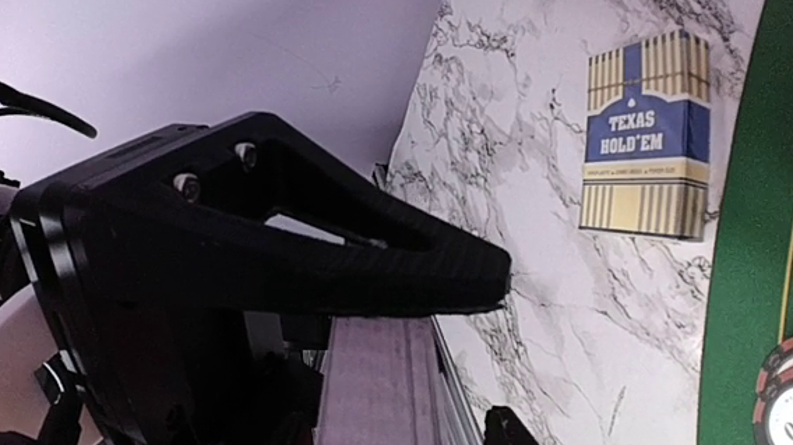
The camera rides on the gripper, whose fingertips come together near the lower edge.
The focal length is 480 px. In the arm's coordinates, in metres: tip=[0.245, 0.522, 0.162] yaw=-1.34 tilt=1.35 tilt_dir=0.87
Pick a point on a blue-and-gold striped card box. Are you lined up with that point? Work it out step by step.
Blue-and-gold striped card box: pixel (645, 179)
Spot straight below the gripper: (748, 379)
Gap right in the picture ≈ -0.020 m
Gap up in the picture ≈ 0.091 m
Picture right, in the arm's axes = (cos(yaw), sin(yaw)) = (cos(-1.34), sin(-1.34)) = (0.229, -0.973)
Picture up, in the arm's axes = (-sin(yaw), cos(yaw)) = (0.973, 0.229)
Move = gap right × picture right + gap up × picture up = -0.020 × (0.229, -0.973) + 0.091 × (0.973, 0.229) = (0.084, 0.040) m
Goal = tip + move = (0.245, 0.522) + (0.084, 0.040) = (0.329, 0.562) m
Distance to move = √(0.084² + 0.040²) = 0.093 m
Lined up (within 0.02 m)? 0.093 ≥ 0.02, so no
